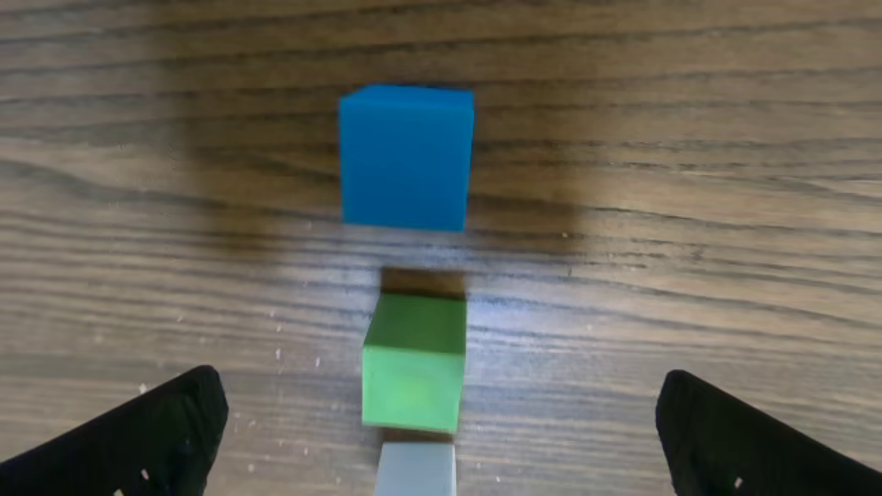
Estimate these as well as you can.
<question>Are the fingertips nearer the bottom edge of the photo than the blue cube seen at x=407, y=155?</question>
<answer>yes</answer>
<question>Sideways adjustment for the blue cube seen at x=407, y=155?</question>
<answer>0.007 m to the left</answer>
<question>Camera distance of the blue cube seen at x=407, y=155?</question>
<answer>~0.091 m</answer>
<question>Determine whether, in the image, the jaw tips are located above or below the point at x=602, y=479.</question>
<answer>above</answer>
